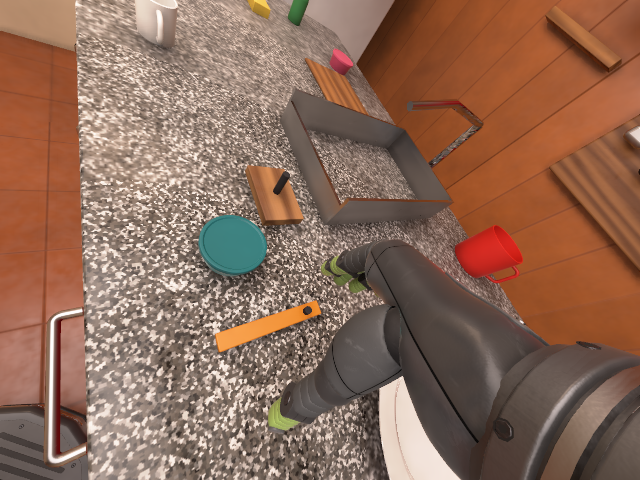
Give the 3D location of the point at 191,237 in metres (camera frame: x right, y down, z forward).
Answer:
(-0.210, -0.004, 0.378)

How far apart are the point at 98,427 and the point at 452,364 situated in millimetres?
352

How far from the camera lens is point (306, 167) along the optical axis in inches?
23.21

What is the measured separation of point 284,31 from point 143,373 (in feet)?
4.318

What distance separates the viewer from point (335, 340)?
0.106m

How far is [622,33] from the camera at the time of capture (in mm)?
975

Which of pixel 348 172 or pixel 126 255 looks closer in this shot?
pixel 126 255

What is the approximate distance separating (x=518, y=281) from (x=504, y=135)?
0.836 meters

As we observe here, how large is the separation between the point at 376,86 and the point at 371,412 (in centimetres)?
224.2

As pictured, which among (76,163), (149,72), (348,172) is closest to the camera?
(149,72)

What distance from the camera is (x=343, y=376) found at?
9.9cm

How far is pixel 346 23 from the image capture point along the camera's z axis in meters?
1.508

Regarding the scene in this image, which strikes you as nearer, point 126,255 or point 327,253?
point 126,255

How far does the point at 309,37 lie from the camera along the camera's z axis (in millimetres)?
1156

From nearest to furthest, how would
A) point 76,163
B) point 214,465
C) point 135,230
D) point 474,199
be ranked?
1. point 214,465
2. point 135,230
3. point 76,163
4. point 474,199

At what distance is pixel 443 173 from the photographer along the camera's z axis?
1585 millimetres

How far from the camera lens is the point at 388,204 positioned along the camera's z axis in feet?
1.922

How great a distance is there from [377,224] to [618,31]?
1.421m

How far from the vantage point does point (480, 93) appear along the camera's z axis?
138.0 cm

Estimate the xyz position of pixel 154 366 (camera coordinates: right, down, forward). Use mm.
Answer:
(-201, 154, 281)

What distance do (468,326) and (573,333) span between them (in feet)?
5.636

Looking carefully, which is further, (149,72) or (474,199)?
(474,199)

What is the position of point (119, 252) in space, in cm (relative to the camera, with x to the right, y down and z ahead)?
(-27.6, 1.7, 31.8)
